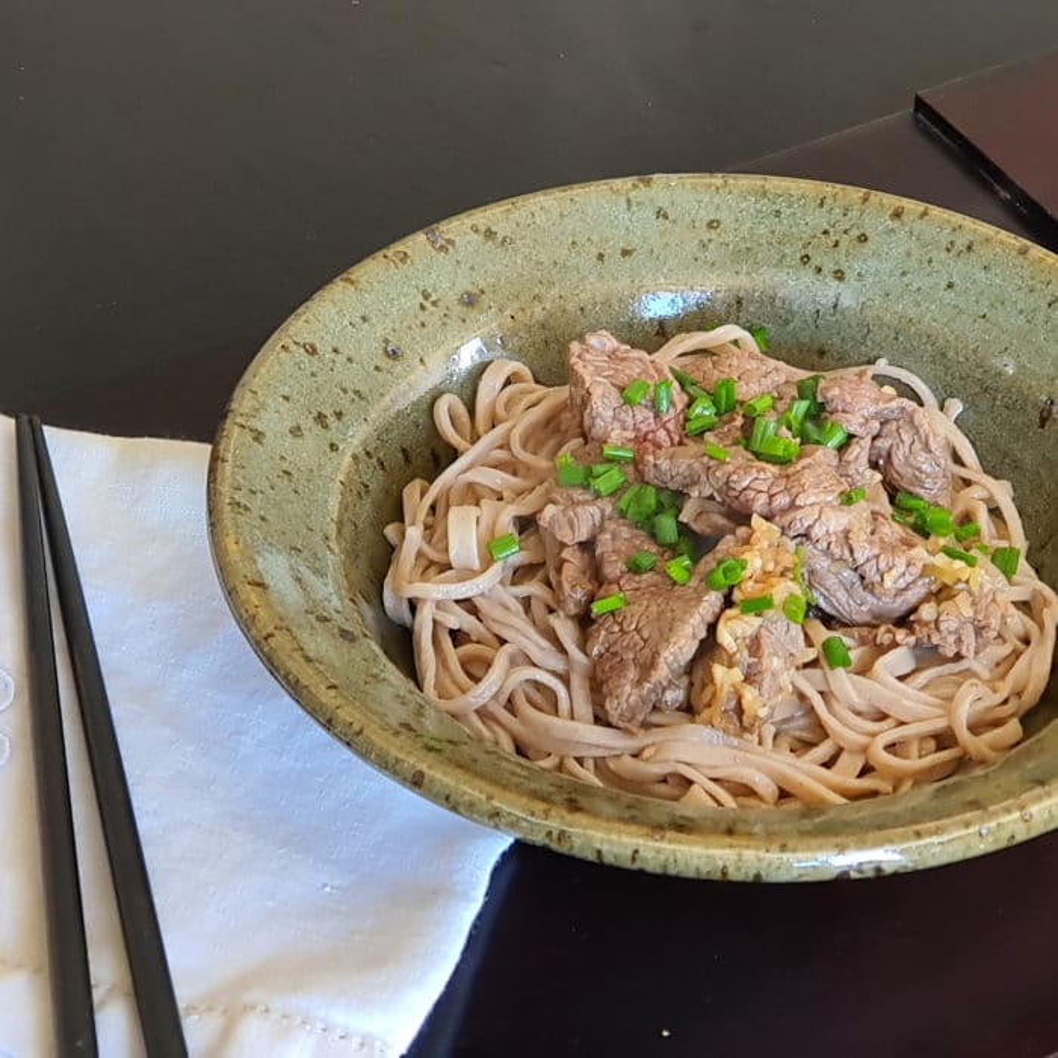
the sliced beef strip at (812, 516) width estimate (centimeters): 3.1
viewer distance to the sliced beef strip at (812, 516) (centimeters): 47.2
